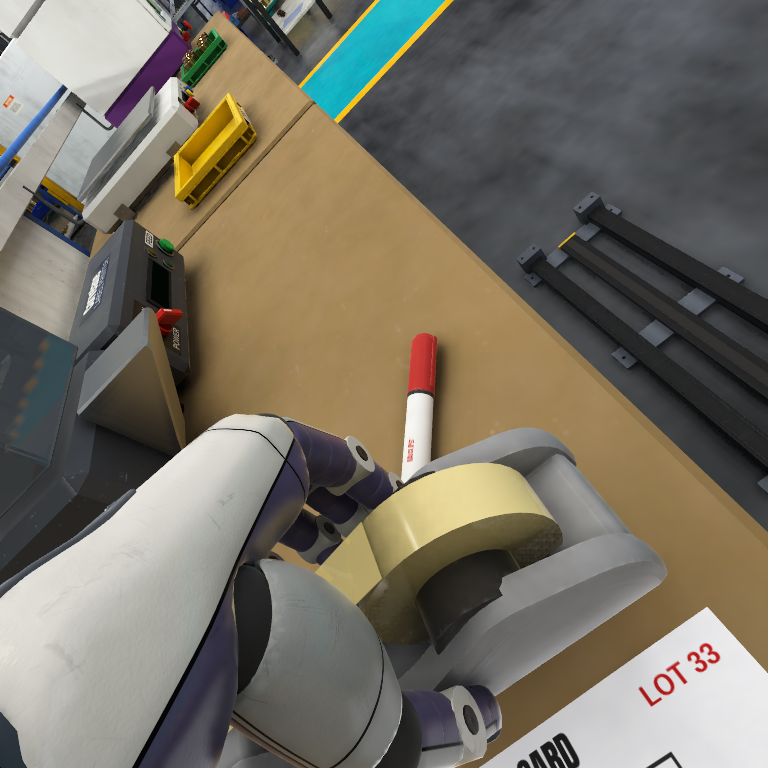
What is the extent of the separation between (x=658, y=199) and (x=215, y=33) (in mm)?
1474

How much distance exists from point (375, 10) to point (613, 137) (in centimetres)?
305.9

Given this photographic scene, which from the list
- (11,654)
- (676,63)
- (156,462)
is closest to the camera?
(11,654)

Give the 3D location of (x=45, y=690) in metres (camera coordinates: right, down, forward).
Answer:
(-0.040, 0.036, 0.060)

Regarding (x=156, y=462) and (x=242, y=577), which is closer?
(x=242, y=577)

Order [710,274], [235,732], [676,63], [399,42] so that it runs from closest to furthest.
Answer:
[235,732] → [710,274] → [676,63] → [399,42]

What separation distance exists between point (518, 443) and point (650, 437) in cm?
10.6

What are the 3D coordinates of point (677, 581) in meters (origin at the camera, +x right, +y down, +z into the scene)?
(0.120, 0.080, 0.206)

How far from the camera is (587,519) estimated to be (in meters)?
0.158

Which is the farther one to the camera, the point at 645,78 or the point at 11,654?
the point at 645,78

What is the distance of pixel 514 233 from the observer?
1.662 meters

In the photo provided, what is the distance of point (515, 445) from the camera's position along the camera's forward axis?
6.72 inches

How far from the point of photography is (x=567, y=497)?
0.543 ft

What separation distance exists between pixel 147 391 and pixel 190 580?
37.4 cm

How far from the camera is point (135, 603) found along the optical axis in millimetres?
72

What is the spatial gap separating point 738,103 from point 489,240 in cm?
74.4

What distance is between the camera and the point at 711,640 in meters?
0.191

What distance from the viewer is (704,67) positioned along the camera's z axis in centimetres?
149.4

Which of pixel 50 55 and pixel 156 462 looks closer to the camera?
pixel 156 462

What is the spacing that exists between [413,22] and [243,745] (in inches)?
150.61

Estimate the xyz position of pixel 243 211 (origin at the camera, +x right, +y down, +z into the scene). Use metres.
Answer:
(-0.211, -0.259, 0.761)

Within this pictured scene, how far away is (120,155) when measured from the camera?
1195 mm

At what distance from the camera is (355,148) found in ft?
2.016
